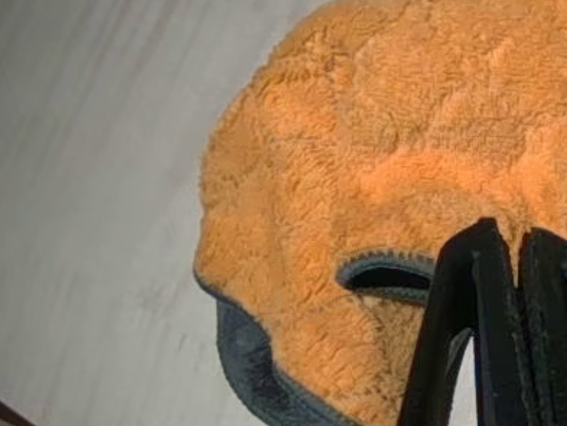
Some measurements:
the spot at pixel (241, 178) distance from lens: 0.341 m.
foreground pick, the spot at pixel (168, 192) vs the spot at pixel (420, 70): The spot at pixel (420, 70).
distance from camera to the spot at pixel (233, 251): 0.347 m.
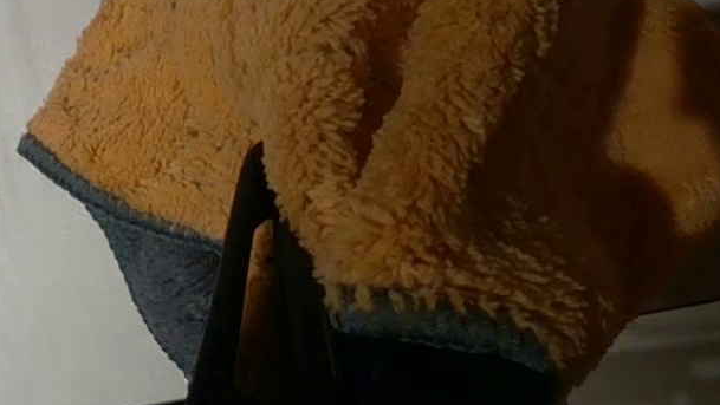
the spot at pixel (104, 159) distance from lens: 0.145 m.
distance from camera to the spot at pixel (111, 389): 0.259 m.
